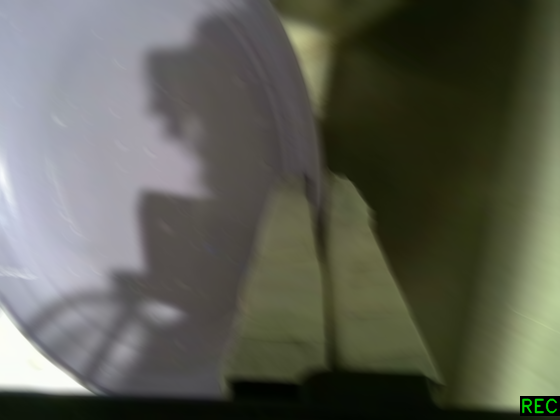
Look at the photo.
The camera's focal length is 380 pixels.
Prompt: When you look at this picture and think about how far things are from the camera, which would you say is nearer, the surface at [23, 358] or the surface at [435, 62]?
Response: the surface at [435, 62]

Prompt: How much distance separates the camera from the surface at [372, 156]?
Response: ~25 cm

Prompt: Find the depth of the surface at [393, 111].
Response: ~24 cm

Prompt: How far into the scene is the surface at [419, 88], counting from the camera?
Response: ~22 cm

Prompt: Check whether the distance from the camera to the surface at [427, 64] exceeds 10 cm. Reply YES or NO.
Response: YES

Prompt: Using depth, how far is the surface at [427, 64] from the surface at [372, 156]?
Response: ~6 cm

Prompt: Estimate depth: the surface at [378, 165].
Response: ~24 cm

